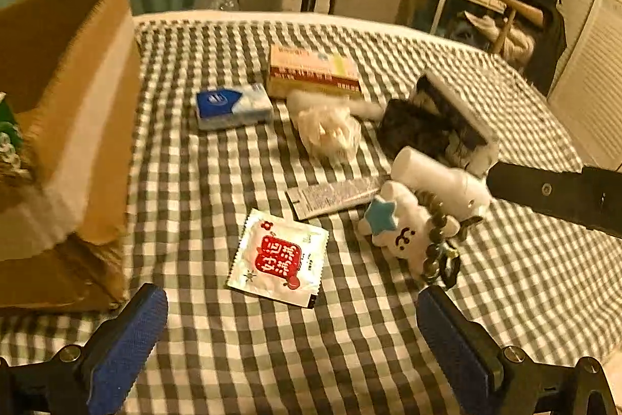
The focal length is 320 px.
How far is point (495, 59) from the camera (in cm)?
50.2
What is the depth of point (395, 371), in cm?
17.9
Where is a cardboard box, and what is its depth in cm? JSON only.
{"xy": [293, 68], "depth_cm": 32.5}
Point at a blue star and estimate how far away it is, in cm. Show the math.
Position in the image: (379, 214)
Edges: (379, 197), (380, 232)
Size in pixels = sqrt((380 - 379)**2 + (232 - 197)**2) = 35 px
True size ~ 2.6 cm
Distance = focal length * true size / size in pixels = 320 * 2.6 / 35 = 23.8 cm
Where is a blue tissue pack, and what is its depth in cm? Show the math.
Position in the image: (241, 105)
Edges: (197, 111), (270, 101)
Size in pixels = sqrt((270 - 197)**2 + (111 - 101)**2) = 74 px
True size ~ 7.1 cm
Distance = focal length * true size / size in pixels = 320 * 7.1 / 74 = 30.7 cm
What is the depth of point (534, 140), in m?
0.366
